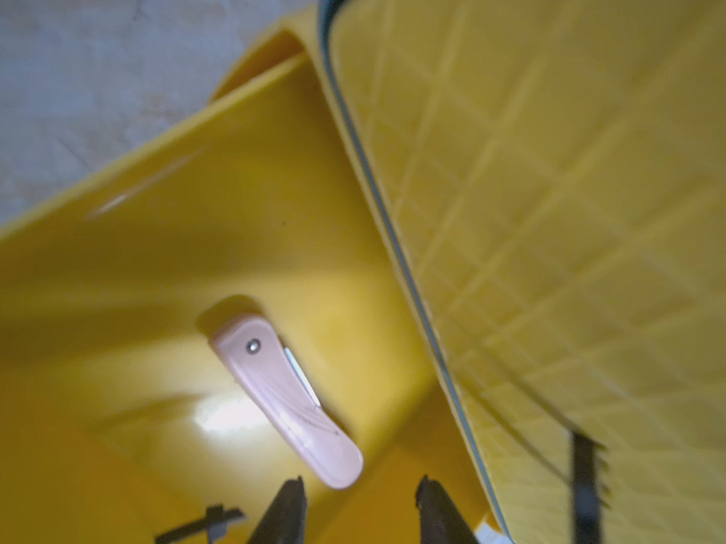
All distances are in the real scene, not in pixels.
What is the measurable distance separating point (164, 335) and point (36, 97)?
7.2cm

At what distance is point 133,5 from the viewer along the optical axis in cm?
10.2

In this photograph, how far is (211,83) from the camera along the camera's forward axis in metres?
0.117

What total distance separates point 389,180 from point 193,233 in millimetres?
81

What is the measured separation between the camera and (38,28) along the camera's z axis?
0.090 m

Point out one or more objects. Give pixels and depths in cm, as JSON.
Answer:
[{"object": "pink knife", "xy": [286, 402], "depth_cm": 13.4}, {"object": "yellow drawer", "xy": [66, 271], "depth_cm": 9.8}]

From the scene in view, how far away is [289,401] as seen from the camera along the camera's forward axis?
0.135 m

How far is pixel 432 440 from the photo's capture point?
0.190 m

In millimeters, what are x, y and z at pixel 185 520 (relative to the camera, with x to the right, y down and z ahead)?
(-68, 90, 122)

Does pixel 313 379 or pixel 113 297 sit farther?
pixel 313 379

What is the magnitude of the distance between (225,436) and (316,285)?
0.233 ft

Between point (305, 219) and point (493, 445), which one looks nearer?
point (493, 445)

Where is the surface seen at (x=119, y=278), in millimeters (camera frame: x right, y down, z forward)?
(-78, 2, 106)

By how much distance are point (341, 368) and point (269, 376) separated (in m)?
0.045

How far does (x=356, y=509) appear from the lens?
0.182 m

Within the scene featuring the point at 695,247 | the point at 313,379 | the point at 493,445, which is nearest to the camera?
the point at 695,247

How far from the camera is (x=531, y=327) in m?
0.061

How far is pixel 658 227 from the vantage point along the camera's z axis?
0.039 m
